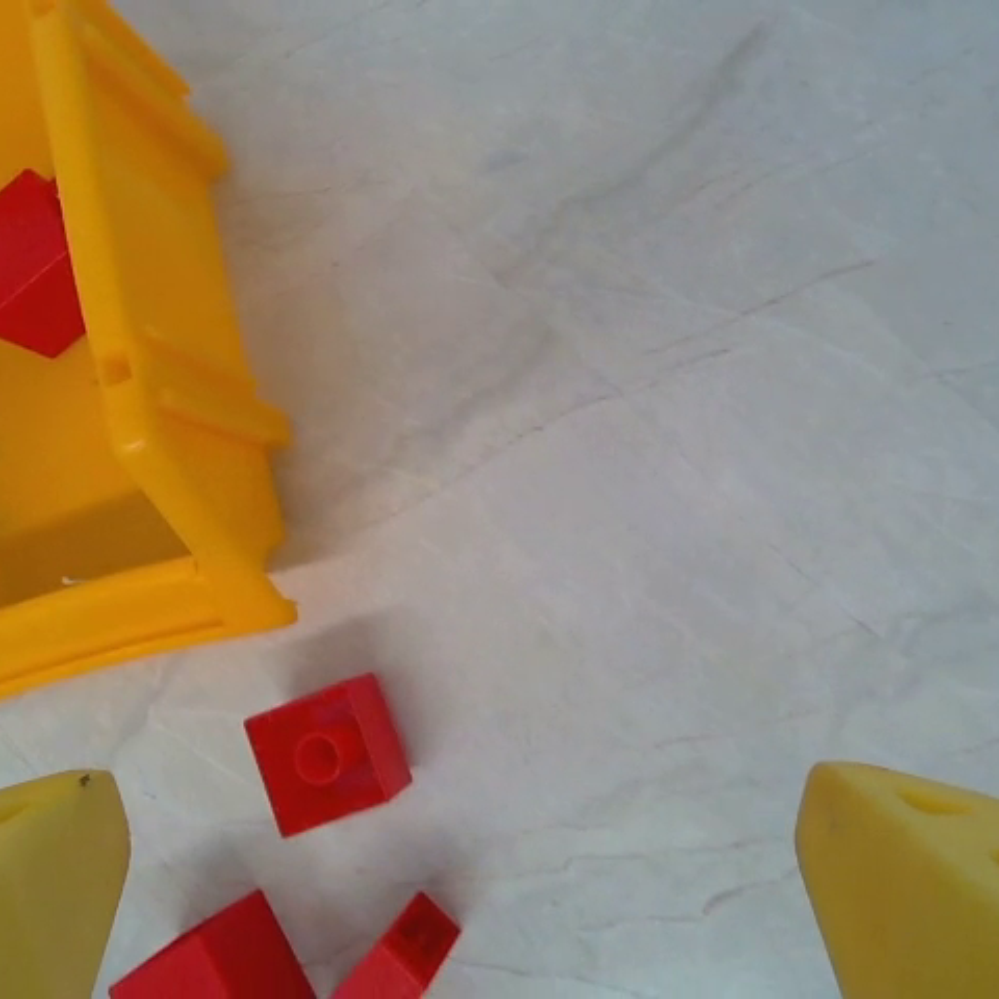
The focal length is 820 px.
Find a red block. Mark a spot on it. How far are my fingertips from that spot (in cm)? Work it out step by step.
Where the fingertips would meet: pixel (459, 810), depth ≈ 9.3 cm
Red block: pixel (327, 750), depth ≈ 20.9 cm
Ahead = object depth - fingertip depth = 20.9 - 9.3 = 11.6 cm
Right of the fingertips ≈ -3.2 cm
Down from the fingertips ≈ 2.8 cm
Distance = √(ahead² + right² + down²) = √(11.6² + (-3.2)² + 2.8²) = 12.4 cm
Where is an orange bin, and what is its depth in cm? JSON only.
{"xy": [13, 519], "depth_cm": 26.0}
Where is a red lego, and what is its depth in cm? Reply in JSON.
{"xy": [236, 956], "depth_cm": 20.8}
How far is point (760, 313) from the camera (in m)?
0.209
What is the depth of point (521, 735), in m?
0.215
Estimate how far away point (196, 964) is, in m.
0.200
